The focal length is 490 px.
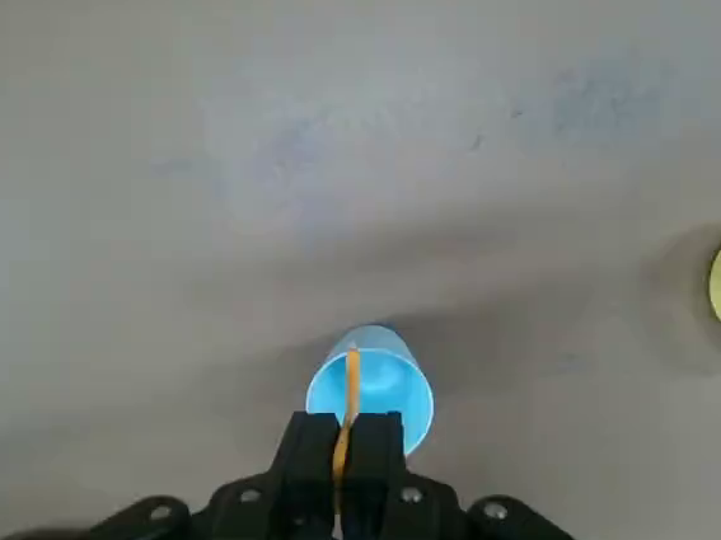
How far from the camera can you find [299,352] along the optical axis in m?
0.371

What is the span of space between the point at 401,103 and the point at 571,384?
0.805 feet

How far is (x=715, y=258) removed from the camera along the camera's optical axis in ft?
1.146

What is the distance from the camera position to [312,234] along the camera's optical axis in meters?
0.356

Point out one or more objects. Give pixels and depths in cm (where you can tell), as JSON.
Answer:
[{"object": "orange handle", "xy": [349, 409]}, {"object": "light-blue cup", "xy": [371, 385], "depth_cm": 36.3}]

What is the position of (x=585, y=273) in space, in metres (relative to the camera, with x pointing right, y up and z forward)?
(0.166, -0.003, 0.355)

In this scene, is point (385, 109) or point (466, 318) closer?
point (385, 109)

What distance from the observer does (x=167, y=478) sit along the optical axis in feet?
1.290

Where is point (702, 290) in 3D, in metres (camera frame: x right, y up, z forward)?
(0.255, -0.015, 0.355)

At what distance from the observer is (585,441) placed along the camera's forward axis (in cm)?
37.9

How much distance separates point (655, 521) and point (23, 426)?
0.517 metres

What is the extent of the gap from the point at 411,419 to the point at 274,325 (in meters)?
0.123

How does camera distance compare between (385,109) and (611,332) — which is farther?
(611,332)

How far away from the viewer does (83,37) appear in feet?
1.106

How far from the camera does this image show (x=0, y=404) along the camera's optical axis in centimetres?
38.6

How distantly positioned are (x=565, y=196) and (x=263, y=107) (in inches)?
8.64

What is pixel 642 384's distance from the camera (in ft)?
1.211
